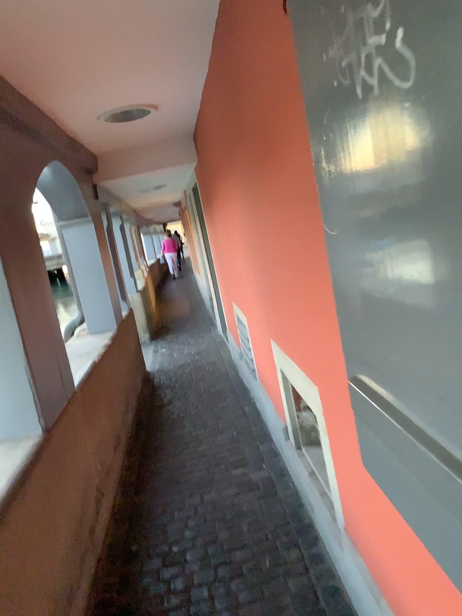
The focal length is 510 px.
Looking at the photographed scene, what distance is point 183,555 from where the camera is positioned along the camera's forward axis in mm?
2244

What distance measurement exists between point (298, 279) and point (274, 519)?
1.33 m

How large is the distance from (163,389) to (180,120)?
239 cm

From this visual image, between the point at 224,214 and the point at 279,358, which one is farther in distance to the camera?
the point at 224,214

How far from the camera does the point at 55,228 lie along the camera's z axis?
4234 millimetres

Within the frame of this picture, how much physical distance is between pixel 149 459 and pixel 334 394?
2.10 meters

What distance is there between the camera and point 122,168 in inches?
187

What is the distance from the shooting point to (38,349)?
7.30 feet

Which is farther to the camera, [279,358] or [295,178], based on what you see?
[279,358]

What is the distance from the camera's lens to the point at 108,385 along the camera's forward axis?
11.5 feet

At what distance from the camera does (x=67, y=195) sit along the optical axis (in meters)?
4.01

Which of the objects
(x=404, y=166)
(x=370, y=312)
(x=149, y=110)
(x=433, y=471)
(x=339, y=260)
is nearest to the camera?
(x=404, y=166)

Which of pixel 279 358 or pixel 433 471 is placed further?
pixel 279 358

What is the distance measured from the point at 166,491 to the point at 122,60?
2235 mm

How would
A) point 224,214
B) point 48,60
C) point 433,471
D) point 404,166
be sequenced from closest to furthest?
point 404,166 < point 433,471 < point 48,60 < point 224,214

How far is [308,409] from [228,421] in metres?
1.47

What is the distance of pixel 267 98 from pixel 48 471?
156 cm

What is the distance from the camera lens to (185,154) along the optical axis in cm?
481

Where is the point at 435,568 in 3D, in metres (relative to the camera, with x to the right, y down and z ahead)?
(0.40, 0.52, 0.99)

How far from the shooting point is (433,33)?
0.50 metres

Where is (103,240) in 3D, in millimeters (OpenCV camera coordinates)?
(-1088, -522, 4410)

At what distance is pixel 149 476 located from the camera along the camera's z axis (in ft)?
10.2

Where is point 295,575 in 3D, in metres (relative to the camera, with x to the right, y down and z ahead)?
(0.26, 1.06, 1.99)
